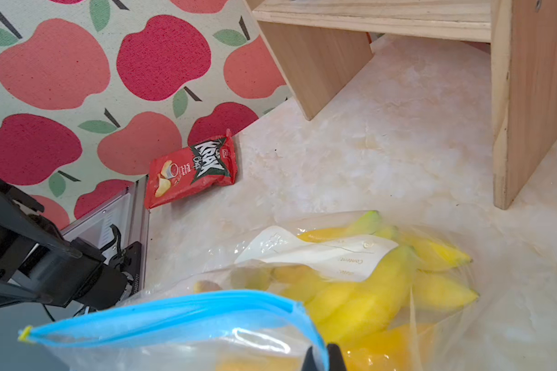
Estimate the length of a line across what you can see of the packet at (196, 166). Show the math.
Real size ~ 19.0 cm
Edges: (147, 181), (235, 155)
Size in pixels = sqrt((235 - 147)**2 + (181 - 155)**2) = 92 px
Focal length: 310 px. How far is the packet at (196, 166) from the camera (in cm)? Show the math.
Depth = focal length * real size / size in pixels = 310 * 19.0 / 92 = 64.0 cm
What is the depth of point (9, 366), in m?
0.552
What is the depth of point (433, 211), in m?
0.394
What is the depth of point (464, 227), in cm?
36.6
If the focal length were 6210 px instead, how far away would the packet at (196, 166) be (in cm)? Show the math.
Depth = focal length * real size / size in pixels = 6210 * 19.0 / 92 = 1282.5 cm
